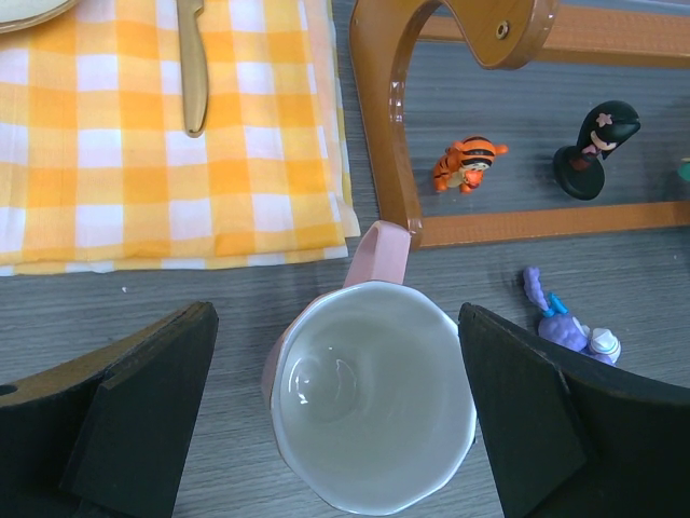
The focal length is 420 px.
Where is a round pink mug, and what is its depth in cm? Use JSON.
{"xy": [364, 385], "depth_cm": 24.7}
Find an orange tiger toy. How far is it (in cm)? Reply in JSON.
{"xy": [466, 161], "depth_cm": 25.6}
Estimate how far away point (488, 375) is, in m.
0.120
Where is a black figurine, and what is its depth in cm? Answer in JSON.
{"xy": [611, 123], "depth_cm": 28.3}
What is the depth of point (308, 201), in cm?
27.6
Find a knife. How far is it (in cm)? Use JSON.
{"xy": [192, 56], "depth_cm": 28.6}
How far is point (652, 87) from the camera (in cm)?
39.9
